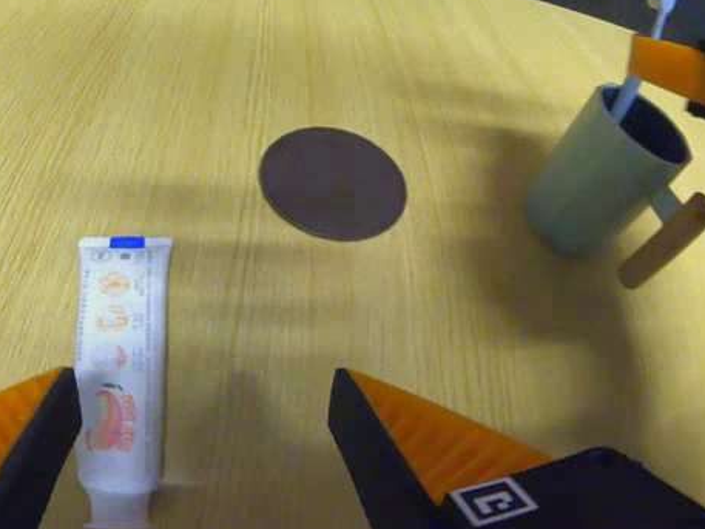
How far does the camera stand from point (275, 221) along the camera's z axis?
0.270m

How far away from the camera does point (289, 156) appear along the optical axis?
29.8 cm

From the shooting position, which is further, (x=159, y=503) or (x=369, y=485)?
(x=159, y=503)

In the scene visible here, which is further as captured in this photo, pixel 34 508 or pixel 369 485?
pixel 369 485

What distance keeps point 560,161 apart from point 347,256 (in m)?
0.157

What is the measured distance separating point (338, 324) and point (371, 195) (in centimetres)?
9.7

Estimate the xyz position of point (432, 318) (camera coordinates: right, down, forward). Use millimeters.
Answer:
(44, 34, 265)

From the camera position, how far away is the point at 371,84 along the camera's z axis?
362 mm

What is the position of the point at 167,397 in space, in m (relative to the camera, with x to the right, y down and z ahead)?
(-0.077, 0.070, 0.204)

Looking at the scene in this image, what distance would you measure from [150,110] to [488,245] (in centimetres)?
24.2

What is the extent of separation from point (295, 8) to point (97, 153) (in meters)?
0.266

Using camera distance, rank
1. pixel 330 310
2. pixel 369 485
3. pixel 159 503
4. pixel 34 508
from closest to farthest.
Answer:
pixel 34 508 → pixel 369 485 → pixel 159 503 → pixel 330 310

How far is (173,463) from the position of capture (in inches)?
7.49

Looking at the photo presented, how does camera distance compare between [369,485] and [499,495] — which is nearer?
[499,495]

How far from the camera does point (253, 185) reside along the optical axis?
0.917 feet

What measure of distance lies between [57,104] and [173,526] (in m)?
0.300

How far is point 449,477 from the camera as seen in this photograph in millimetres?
105

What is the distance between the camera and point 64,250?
0.223 metres

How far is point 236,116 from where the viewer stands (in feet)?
1.008

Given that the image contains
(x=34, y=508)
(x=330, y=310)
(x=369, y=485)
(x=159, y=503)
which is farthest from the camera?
(x=330, y=310)

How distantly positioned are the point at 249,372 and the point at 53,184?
0.164 m

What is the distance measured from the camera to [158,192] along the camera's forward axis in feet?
0.846

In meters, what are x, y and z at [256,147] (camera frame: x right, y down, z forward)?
(-0.059, -0.083, 0.296)
